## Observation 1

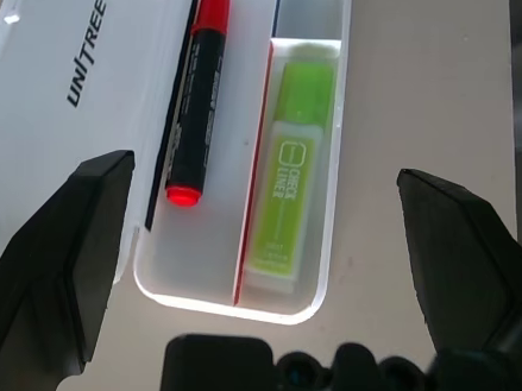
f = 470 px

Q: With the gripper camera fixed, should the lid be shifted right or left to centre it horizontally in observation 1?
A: Right.
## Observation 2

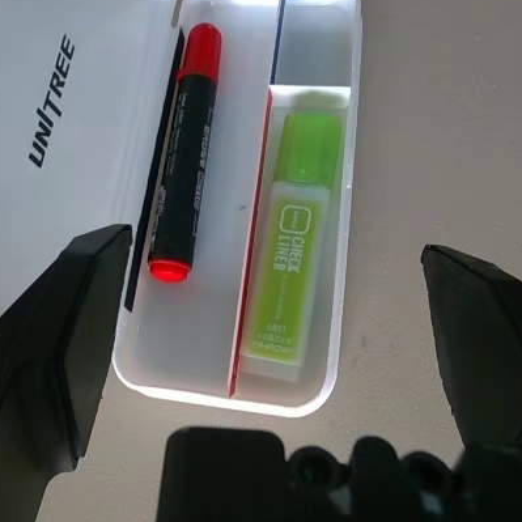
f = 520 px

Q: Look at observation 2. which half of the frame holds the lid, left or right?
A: Left.
